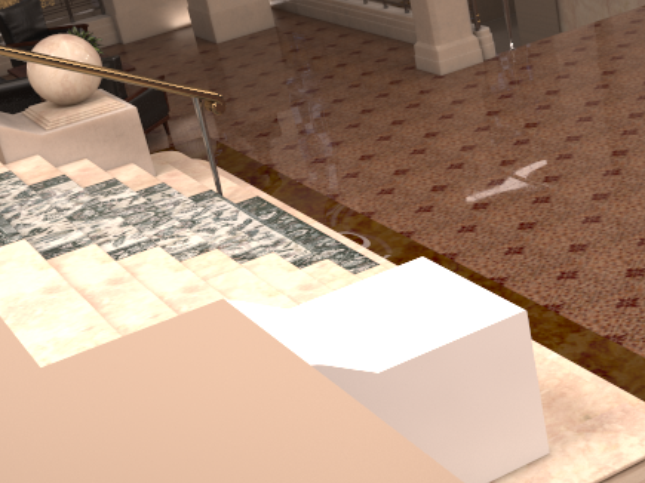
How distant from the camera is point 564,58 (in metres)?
11.3

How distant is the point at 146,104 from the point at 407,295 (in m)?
6.18

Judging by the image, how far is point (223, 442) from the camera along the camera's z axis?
425 cm

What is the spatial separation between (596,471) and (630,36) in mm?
7189

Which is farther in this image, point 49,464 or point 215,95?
point 215,95

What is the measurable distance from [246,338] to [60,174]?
12.7 feet

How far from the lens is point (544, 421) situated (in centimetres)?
550

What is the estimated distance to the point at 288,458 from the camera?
13.3ft

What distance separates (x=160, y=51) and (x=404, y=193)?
6.47 m

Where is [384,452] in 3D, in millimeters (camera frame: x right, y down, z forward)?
(189, 646, 3966)

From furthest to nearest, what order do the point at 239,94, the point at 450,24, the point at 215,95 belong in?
the point at 239,94 → the point at 450,24 → the point at 215,95

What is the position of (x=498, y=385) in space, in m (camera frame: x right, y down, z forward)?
(0.69, 0.57, 5.06)

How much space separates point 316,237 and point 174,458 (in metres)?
3.96

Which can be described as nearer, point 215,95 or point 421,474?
point 421,474

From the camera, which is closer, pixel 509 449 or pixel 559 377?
pixel 509 449

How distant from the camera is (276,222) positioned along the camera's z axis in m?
8.49

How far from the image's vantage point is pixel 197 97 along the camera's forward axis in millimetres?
8726

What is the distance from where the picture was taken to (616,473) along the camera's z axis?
16.6ft

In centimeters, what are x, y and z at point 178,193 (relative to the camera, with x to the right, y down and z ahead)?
(-90, -30, 847)

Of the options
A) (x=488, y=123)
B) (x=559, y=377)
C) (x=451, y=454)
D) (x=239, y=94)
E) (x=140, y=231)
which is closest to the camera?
(x=451, y=454)

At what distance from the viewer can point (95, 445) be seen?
174 inches

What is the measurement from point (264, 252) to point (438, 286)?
1964mm

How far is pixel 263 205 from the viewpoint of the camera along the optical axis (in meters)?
8.86
